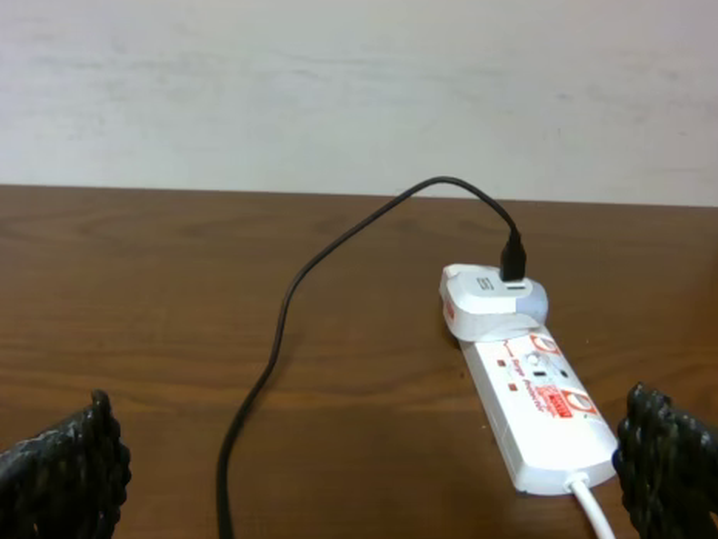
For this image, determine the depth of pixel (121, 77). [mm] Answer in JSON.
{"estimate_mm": 536}
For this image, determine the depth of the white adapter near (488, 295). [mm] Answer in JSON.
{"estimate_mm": 336}
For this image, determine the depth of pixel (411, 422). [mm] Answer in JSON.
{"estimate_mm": 313}
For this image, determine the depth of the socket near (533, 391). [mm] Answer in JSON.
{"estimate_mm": 305}
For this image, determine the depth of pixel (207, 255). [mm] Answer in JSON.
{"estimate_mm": 479}
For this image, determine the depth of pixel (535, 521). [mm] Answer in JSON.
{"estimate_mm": 258}
